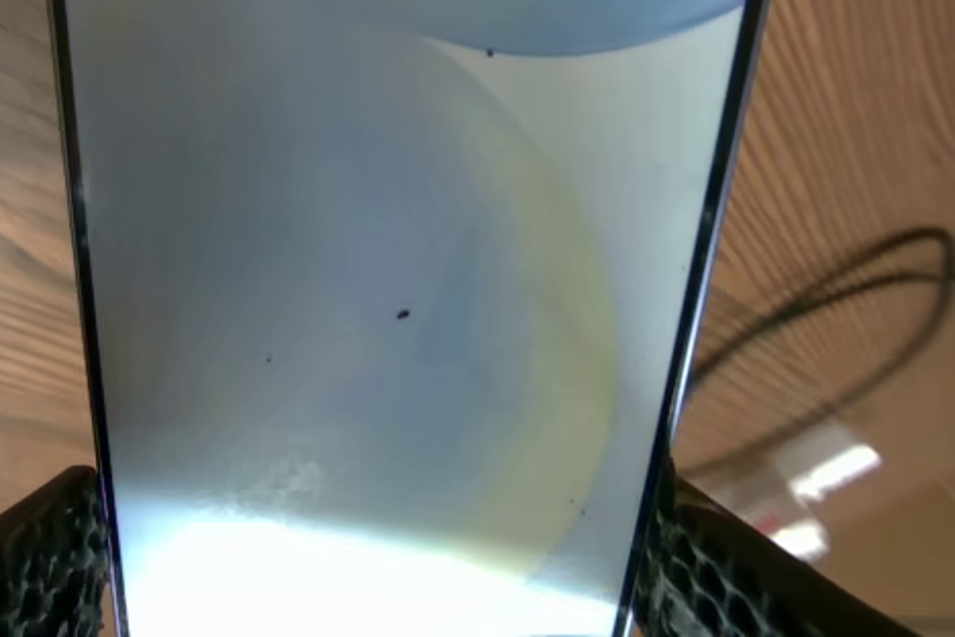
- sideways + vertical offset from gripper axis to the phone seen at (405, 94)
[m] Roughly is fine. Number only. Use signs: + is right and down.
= 0.00, -0.06
